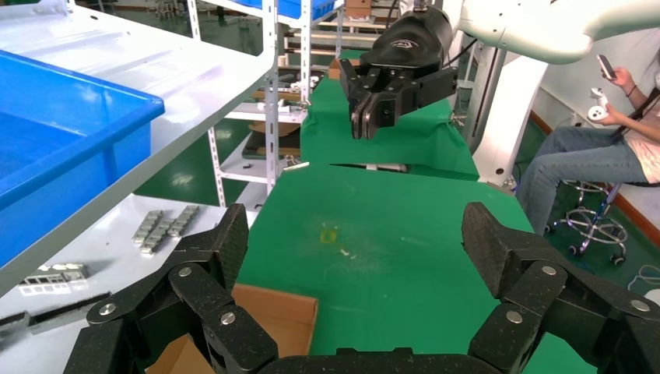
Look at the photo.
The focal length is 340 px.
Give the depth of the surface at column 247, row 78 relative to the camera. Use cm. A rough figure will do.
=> 62 cm or so.
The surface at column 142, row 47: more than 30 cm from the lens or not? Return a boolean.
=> True
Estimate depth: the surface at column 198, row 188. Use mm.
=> Estimated at 2215 mm.
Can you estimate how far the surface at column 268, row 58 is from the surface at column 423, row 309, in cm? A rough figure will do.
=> Approximately 57 cm.
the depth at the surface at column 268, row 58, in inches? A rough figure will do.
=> Approximately 28 in.
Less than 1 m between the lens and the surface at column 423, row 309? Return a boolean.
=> True
